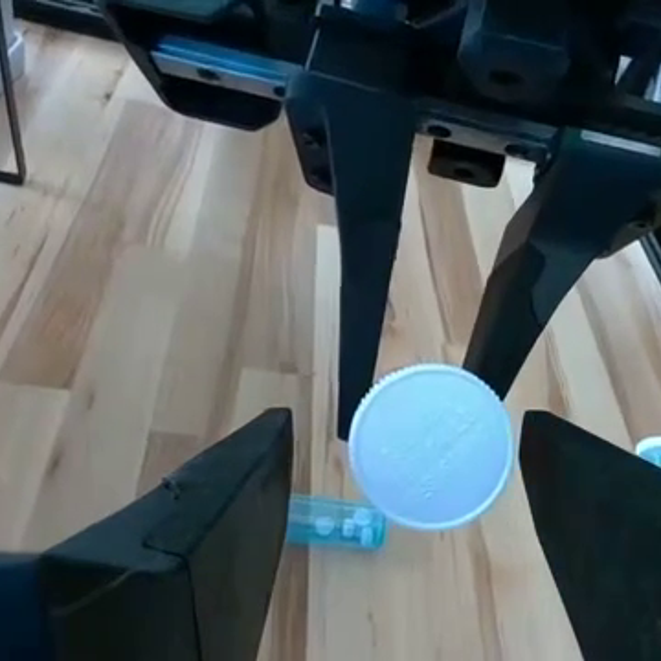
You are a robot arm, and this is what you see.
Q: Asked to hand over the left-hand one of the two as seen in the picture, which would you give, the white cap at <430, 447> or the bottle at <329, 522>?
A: The bottle
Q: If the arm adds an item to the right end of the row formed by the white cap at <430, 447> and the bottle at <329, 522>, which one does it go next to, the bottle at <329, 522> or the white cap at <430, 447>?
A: The white cap
